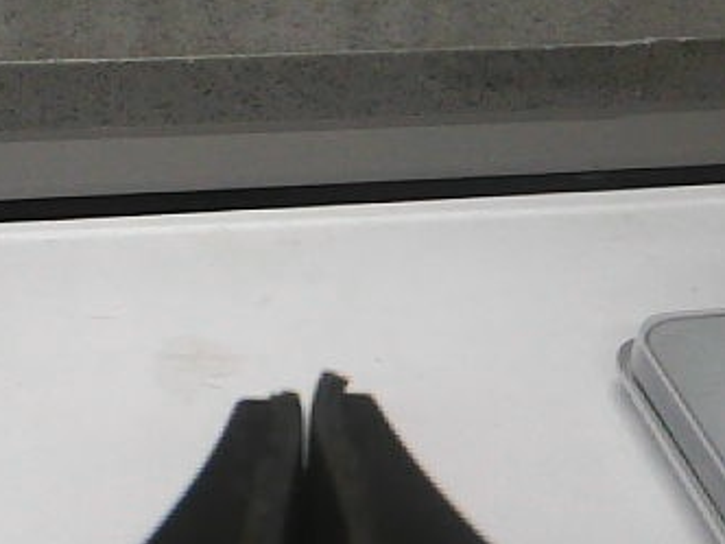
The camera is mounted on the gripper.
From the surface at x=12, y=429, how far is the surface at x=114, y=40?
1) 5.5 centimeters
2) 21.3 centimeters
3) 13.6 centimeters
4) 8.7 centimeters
2
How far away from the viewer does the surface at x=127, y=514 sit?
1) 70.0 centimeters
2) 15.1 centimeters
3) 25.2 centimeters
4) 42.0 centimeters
4
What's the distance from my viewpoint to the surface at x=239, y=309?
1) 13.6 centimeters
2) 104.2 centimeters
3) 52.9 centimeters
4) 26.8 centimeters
3
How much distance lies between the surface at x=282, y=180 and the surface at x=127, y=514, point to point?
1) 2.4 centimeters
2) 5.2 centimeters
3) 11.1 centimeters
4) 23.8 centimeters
4
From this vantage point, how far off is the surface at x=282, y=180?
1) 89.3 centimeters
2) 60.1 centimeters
2
